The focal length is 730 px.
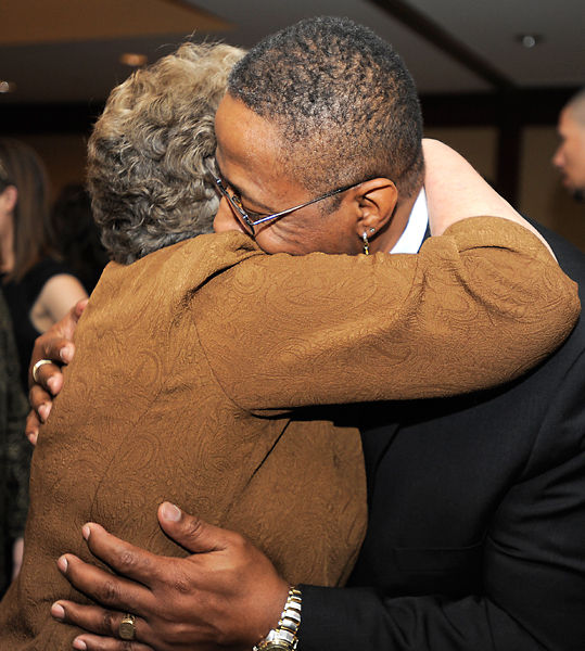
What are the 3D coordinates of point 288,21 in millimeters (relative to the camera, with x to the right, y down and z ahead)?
(-37, -2571, 6172)

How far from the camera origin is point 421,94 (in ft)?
28.8

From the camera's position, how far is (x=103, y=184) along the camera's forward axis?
126 centimetres

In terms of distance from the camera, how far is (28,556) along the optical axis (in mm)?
1170

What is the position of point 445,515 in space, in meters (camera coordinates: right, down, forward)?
(0.25, 0.31, 1.18)

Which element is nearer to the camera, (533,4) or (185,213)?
(185,213)

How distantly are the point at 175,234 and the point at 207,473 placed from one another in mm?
416

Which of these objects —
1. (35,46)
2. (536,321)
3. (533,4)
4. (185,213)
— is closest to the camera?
(536,321)

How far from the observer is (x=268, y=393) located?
993 mm

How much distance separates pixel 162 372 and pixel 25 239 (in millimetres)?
2409

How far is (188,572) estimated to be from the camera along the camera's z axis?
43.3 inches

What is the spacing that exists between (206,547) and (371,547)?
306 mm

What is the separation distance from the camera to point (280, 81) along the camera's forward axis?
1.07 metres

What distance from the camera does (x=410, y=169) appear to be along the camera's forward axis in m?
1.22

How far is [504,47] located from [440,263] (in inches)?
255

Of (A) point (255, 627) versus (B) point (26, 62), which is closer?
(A) point (255, 627)

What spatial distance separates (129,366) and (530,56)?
278 inches

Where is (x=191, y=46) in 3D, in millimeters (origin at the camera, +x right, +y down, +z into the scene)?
(-186, -515, 1347)

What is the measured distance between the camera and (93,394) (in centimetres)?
106

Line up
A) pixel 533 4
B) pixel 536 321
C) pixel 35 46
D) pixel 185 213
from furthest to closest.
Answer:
pixel 35 46 > pixel 533 4 > pixel 185 213 > pixel 536 321

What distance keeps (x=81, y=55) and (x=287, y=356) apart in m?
7.48

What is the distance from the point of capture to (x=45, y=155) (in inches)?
410

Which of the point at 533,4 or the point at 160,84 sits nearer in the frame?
the point at 160,84
